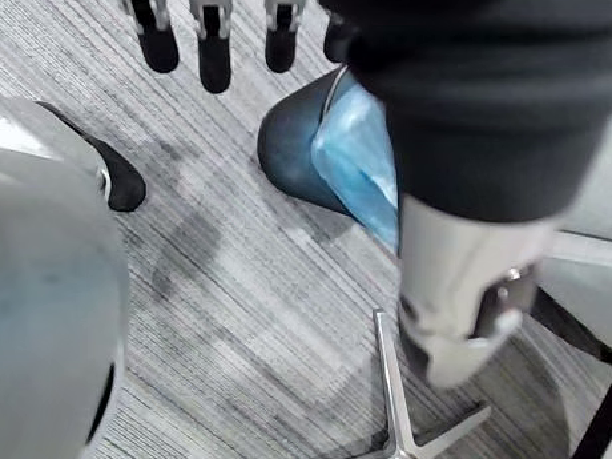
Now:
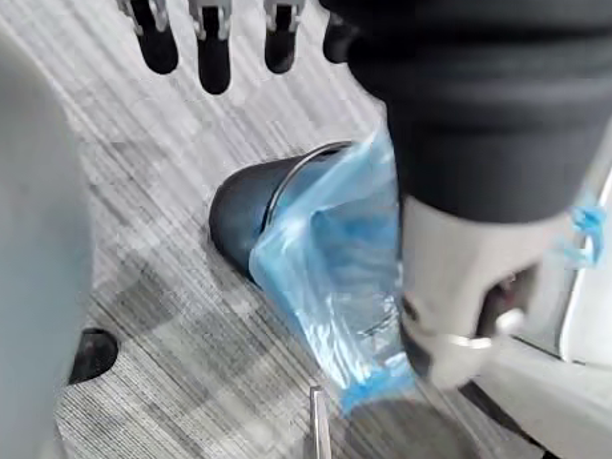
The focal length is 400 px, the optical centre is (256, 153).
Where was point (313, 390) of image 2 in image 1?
[375, 312]
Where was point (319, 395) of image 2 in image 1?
[383, 317]
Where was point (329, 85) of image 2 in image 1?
hidden
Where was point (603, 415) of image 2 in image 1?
out of view
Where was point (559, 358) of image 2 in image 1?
out of view
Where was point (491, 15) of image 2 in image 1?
on the gripper
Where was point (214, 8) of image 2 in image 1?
on the gripper
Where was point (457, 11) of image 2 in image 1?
on the gripper
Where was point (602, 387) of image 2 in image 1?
out of view
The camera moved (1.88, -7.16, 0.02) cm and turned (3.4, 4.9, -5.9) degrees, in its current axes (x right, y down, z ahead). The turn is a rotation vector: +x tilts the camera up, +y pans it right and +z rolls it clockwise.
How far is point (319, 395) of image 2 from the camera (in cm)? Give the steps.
In image 1: (383, 317)
Lens distortion: small
With the camera's turn undone = (383, 317) rotated by (-3.4, -4.9, 5.9) degrees = (331, 352)
Parallax in y = 352 − 395 = -43 px
Pixels from centre = 352 − 153 = 199 px
Depth = (focal length × move down − pixels from centre × move ahead) / parallax = (400 × (-7.16) − 199 × 0.02) / (-43) = (-2864 − 3.98) / (-43) = -2867.98 / (-43) = 66.7 cm
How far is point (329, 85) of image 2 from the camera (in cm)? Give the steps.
In image 1: hidden, so can't triangulate
Depth ≈ 70.1 cm
